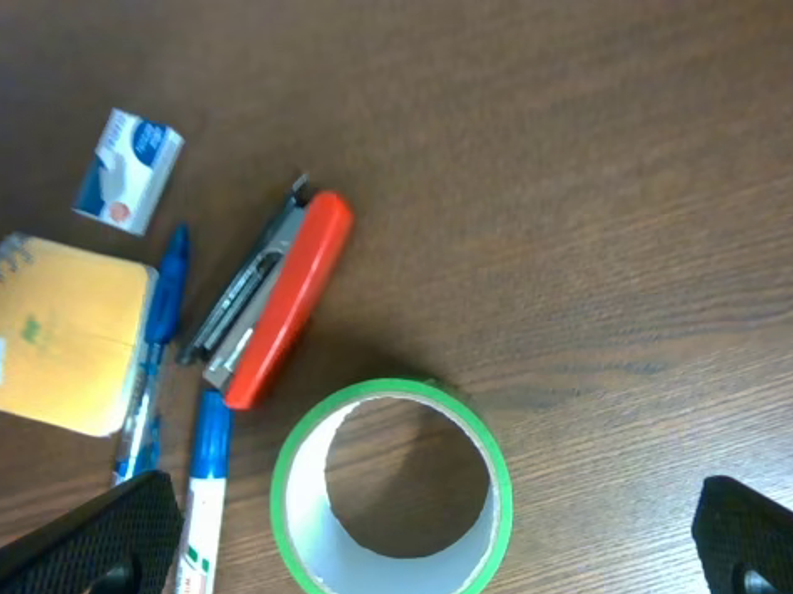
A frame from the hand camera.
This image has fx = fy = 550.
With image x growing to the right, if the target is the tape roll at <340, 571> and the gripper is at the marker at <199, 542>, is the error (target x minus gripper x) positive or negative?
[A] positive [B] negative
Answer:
A
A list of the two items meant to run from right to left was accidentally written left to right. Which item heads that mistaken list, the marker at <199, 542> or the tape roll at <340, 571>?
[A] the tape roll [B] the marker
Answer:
B
